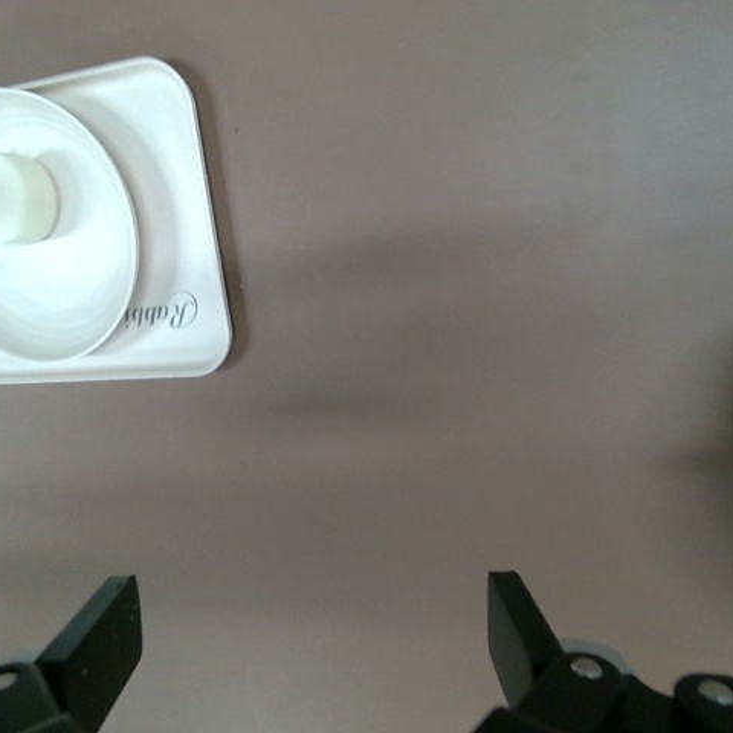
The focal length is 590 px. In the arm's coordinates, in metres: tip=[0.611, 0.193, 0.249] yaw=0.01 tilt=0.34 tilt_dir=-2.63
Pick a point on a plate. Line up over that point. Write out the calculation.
Plate: at (45, 292)
Going straight down, the gripper lands at: (446, 357)
Gap right in the picture ≈ -0.317 m
Gap up in the picture ≈ 0.035 m
Picture right, in the arm's axes = (cos(yaw), sin(yaw)) = (cos(0.01), sin(0.01)) = (1.000, 0.010)
Picture up, in the arm's axes = (-sin(yaw), cos(yaw)) = (-0.010, 1.000)
Move = gap right × picture right + gap up × picture up = -0.317 × (1.000, 0.010) + 0.035 × (-0.010, 1.000) = (-0.317, 0.032) m
Target = tip + move = (0.611, 0.193) + (-0.317, 0.032) = (0.294, 0.225) m
Length of the move = √((-0.317)² + 0.032²) = 0.319 m
Lined up to begin with (within 0.02 m)? 0.319 ≥ 0.02, so no
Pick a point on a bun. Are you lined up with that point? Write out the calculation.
Bun: at (20, 196)
Going straight down, the gripper lands at: (446, 357)
Gap right in the picture ≈ -0.292 m
Gap up in the picture ≈ 0.108 m
Picture right, in the arm's axes = (cos(yaw), sin(yaw)) = (cos(0.01), sin(0.01)) = (1.000, 0.010)
Picture up, in the arm's axes = (-sin(yaw), cos(yaw)) = (-0.010, 1.000)
Move = gap right × picture right + gap up × picture up = -0.292 × (1.000, 0.010) + 0.108 × (-0.010, 1.000) = (-0.293, 0.105) m
Target = tip + move = (0.611, 0.193) + (-0.293, 0.105) = (0.318, 0.298) m
Length of the move = √((-0.293)² + 0.105²) = 0.311 m
Lined up (within 0.02 m)? 0.311 ≥ 0.02, so no
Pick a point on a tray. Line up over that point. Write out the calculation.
Tray: at (190, 184)
Going straight down, the gripper lands at: (446, 357)
Gap right in the picture ≈ -0.180 m
Gap up in the picture ≈ 0.115 m
Picture right, in the arm's axes = (cos(yaw), sin(yaw)) = (cos(0.01), sin(0.01)) = (1.000, 0.010)
Picture up, in the arm's axes = (-sin(yaw), cos(yaw)) = (-0.010, 1.000)
Move = gap right × picture right + gap up × picture up = -0.180 × (1.000, 0.010) + 0.115 × (-0.010, 1.000) = (-0.181, 0.113) m
Target = tip + move = (0.611, 0.193) + (-0.181, 0.113) = (0.430, 0.306) m
Length of the move = √((-0.181)² + 0.113²) = 0.213 m
Lined up to begin with (within 0.02 m)? 0.213 ≥ 0.02, so no
